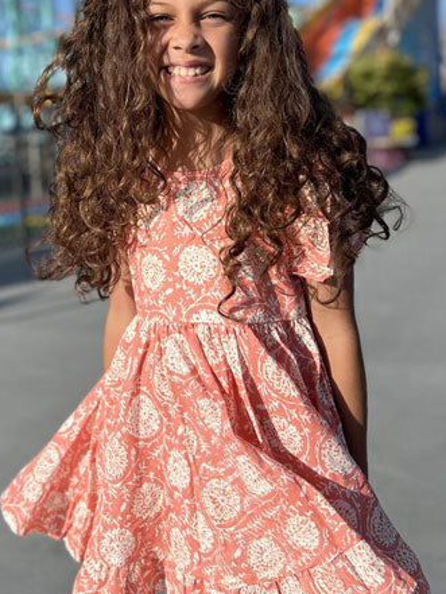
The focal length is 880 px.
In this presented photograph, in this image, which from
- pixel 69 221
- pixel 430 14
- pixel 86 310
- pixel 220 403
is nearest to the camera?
pixel 220 403

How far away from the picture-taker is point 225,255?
1.47 meters

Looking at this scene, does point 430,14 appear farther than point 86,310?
Yes

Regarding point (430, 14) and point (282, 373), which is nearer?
point (282, 373)

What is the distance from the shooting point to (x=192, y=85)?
1.48m

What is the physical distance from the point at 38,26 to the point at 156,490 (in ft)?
103

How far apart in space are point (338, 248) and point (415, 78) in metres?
21.4

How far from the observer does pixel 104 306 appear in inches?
257

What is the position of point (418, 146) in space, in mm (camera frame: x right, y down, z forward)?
(5800, -4482, 26312)

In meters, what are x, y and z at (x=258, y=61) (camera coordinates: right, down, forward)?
(0.06, -0.40, 1.49)

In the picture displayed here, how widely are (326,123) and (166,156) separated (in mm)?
292

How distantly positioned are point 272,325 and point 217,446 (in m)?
0.23

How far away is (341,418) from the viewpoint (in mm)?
1556

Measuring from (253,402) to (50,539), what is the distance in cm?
181

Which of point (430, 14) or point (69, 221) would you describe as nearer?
point (69, 221)

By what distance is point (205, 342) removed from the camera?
1493 mm

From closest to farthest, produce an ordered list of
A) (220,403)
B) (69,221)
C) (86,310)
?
(220,403)
(69,221)
(86,310)

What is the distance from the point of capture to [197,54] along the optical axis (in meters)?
1.47

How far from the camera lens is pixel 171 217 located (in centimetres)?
154

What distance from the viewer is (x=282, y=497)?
4.56 ft

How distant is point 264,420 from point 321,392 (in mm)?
123

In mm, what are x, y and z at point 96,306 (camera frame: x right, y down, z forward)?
(-937, 70, 6462)

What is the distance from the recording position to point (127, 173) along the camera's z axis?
1545 mm
